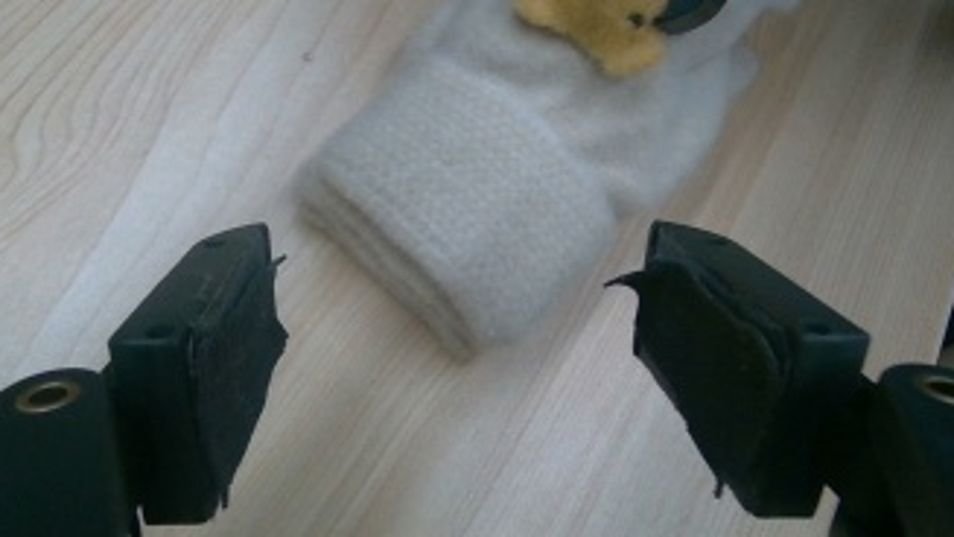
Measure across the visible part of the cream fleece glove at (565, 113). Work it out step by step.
Physical span ~ 8.5 cm
Endpoints: (451, 6), (662, 204)
Span in pixels = sqrt((662 - 451)**2 + (204 - 6)**2) = 289 px
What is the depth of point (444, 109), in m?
0.164
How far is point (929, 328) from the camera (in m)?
0.219
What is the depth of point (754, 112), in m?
0.237
